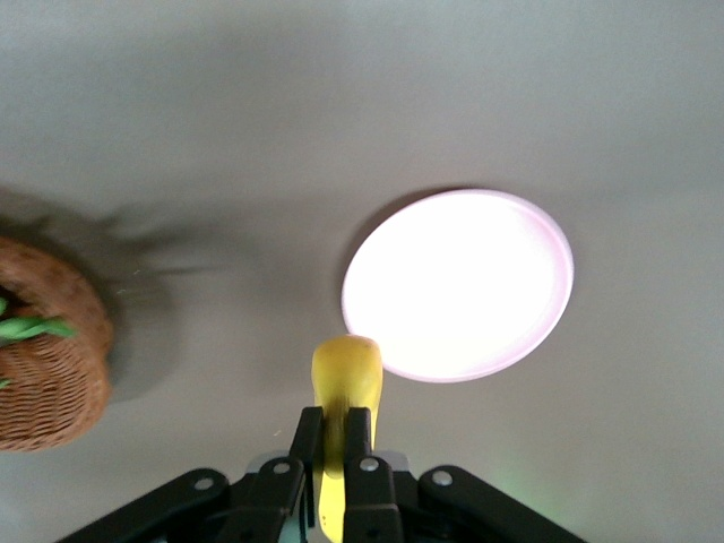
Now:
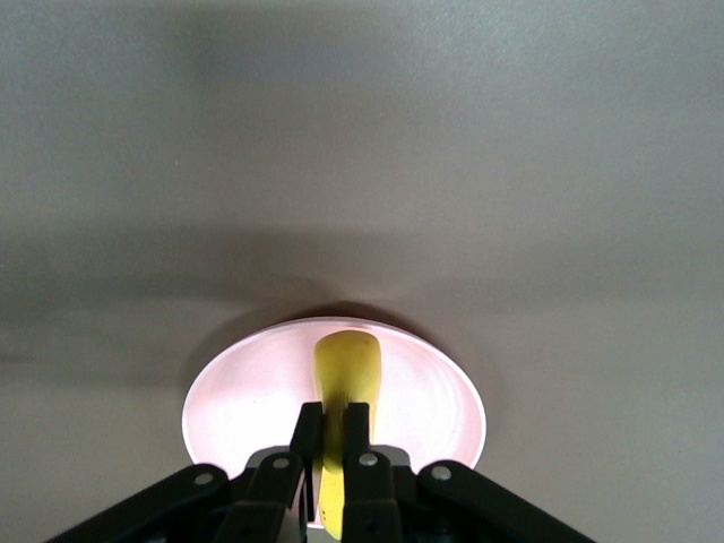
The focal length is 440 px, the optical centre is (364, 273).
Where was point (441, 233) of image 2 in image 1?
[523, 114]
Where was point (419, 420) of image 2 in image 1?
[517, 272]
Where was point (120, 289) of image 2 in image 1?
[290, 197]
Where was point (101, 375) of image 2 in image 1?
[275, 271]
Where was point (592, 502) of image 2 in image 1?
[661, 334]
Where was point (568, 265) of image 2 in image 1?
[622, 125]
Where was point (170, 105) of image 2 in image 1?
[325, 48]
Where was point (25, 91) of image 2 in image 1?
[227, 56]
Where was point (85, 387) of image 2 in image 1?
[263, 284]
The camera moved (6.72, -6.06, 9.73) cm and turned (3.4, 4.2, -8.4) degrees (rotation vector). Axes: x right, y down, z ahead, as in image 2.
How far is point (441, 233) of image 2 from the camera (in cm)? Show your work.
Same point in image 1: (523, 114)
Lens distortion: small
With the camera's turn undone = (523, 114) rotated by (-3.4, -4.2, 8.4) degrees = (504, 168)
Shift in y = 168 − 233 = -65 px
Pixels from centre = 168 − 273 = -105 px
Depth = (focal length × move down − pixels from centre × move ahead) / shift = (440 × (-6.06) − (-105) × 9.73) / (-65) = (-2666.4 − (-1021.65)) / (-65) = -1644.75 / (-65) = 25.3 cm
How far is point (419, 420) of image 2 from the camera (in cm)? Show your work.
Same point in image 1: (517, 272)
Lens distortion: small
With the camera's turn undone = (517, 272) rotated by (-3.4, -4.2, 8.4) degrees = (479, 317)
Shift in y = 317 − 420 = -103 px
Pixels from centre = 317 − 273 = 44 px
Depth = (focal length × move down − pixels from centre × move ahead) / shift = (440 × (-6.06) − 44 × 9.73) / (-103) = (-2666.4 − 428.12) / (-103) = -3094.52 / (-103) = 30.0 cm
